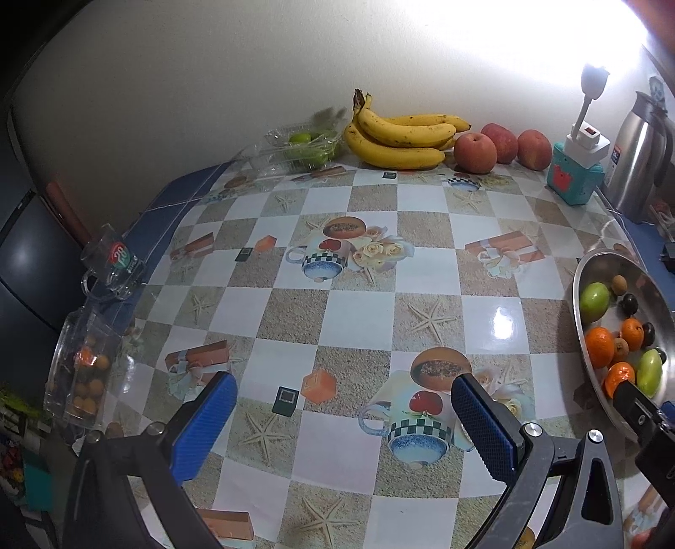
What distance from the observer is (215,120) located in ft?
1.486

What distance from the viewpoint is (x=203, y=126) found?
0.466 m

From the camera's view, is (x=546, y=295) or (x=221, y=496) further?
(x=546, y=295)

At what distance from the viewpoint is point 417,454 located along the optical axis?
16.4cm

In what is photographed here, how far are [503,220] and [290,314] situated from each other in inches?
11.27

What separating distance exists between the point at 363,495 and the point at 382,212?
30.6 centimetres

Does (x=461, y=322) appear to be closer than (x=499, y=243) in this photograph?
Yes

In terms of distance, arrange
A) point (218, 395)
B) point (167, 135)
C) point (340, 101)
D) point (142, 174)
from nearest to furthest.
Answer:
point (218, 395)
point (340, 101)
point (167, 135)
point (142, 174)

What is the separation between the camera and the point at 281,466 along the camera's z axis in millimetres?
174

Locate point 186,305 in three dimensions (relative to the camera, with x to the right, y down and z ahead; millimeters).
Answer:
(-200, 11, 292)

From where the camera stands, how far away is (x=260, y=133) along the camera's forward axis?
1.577 ft

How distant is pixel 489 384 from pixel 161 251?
1.674ft

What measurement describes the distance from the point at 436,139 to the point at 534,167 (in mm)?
204

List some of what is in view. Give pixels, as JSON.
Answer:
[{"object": "glass mug", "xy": [112, 264]}]

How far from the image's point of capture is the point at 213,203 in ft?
1.339

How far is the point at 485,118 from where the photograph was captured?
0.358 m

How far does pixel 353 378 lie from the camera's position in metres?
0.209

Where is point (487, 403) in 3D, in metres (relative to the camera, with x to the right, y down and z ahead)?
(0.053, 0.039, 0.078)
